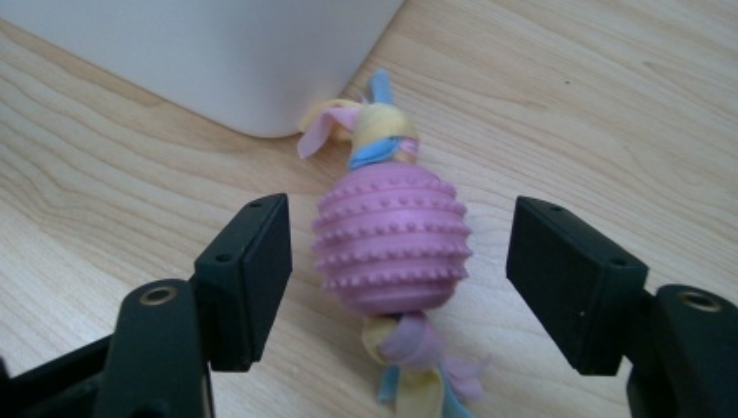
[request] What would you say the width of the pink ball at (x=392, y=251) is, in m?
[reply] Best guess: 0.050 m.
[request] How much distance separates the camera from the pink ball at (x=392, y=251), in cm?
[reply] Approximately 11.0 cm.
